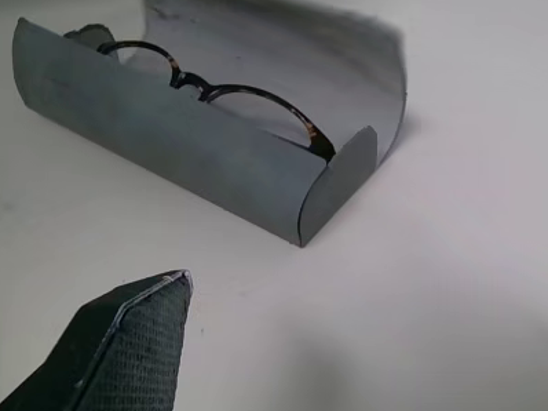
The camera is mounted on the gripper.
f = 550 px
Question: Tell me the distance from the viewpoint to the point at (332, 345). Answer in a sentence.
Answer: In camera coordinates, the point at (332, 345) has a depth of 17.1cm.

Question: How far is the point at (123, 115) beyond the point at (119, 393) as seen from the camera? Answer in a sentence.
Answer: The point at (123, 115) sits deeper in the scene than the point at (119, 393), by 17.0cm.

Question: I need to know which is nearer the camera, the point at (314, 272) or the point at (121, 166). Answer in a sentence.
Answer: Comparing the point at (314, 272) with the point at (121, 166), the nearer to the camera is the point at (314, 272).

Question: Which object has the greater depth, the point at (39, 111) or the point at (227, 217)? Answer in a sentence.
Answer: Of the two, the point at (39, 111) and the point at (227, 217), the farther is the point at (39, 111).

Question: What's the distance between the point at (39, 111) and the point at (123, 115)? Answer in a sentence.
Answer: Between the point at (39, 111) and the point at (123, 115), the distance is 5.9cm.

